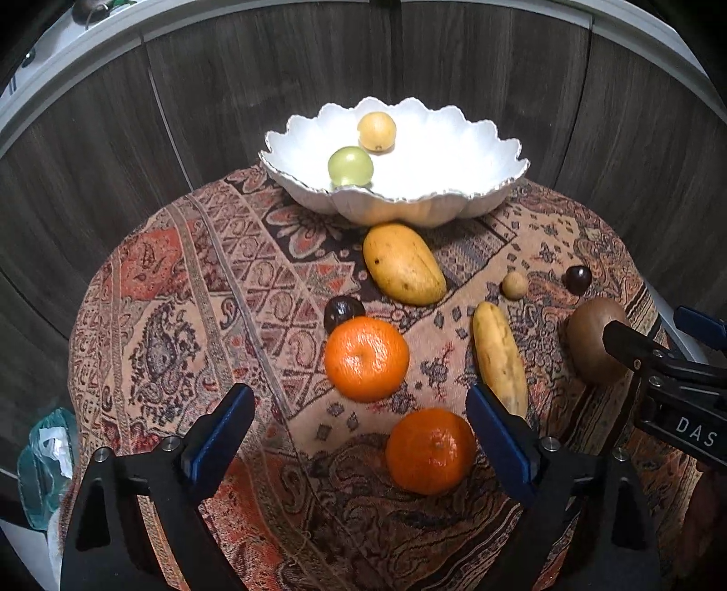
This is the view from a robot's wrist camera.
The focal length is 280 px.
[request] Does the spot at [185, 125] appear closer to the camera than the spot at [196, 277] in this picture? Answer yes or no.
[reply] No.
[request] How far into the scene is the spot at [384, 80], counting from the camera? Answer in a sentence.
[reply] The spot at [384, 80] has a depth from the camera of 17 inches.
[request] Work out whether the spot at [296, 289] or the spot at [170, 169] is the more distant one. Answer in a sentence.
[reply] Between the spot at [296, 289] and the spot at [170, 169], the one lying at greater depth is the spot at [170, 169].
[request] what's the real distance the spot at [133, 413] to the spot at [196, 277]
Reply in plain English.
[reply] Straight-line distance, the spot at [133, 413] to the spot at [196, 277]: 5 inches.
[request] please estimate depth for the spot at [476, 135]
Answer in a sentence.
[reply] The distance from the camera to the spot at [476, 135] comes out to 11 inches.
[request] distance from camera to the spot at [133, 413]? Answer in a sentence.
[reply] From the viewpoint of this photo, the spot at [133, 413] is 6 inches away.
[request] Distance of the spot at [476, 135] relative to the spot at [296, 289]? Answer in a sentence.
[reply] The 3D distance between the spot at [296, 289] and the spot at [476, 135] comes to 12 inches.
